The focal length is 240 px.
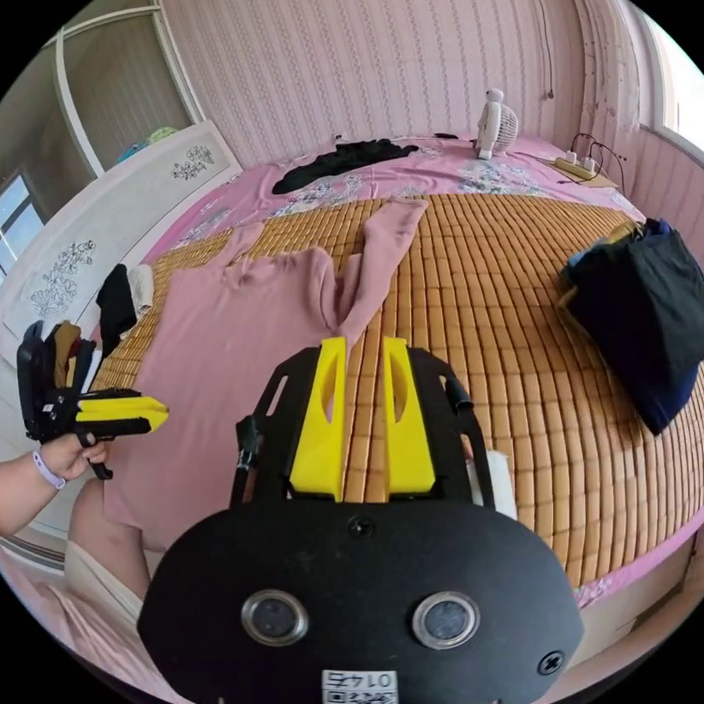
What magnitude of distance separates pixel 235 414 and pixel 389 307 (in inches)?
11.41

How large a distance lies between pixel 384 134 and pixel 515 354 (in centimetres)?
162.2

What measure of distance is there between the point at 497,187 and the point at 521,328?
0.538 m

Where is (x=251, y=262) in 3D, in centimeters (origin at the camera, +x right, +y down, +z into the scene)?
(-25.2, -21.8, 53.9)

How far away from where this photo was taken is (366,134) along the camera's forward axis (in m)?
1.140

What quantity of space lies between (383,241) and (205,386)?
422 millimetres

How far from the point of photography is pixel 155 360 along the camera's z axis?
44.8 cm

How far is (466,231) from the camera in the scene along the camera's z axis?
17.26 inches

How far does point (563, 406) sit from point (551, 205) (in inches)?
23.75

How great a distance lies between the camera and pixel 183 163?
952 millimetres

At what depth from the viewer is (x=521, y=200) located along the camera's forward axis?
1.553 feet

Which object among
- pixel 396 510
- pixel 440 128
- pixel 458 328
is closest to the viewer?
pixel 396 510

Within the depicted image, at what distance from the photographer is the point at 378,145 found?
0.856 metres

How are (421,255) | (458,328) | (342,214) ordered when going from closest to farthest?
(458,328), (421,255), (342,214)

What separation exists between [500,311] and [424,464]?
342 millimetres

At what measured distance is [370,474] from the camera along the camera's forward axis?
0.251m

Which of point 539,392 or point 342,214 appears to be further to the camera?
point 342,214

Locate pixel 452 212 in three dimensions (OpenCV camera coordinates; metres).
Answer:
(0.244, -0.337, 0.489)

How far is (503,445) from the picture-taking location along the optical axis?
226mm

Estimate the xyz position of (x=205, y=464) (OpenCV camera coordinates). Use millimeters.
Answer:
(-219, 169, 299)

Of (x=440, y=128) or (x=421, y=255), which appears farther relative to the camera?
(x=440, y=128)

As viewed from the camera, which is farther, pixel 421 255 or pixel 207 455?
pixel 421 255

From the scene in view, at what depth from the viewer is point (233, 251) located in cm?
60.0
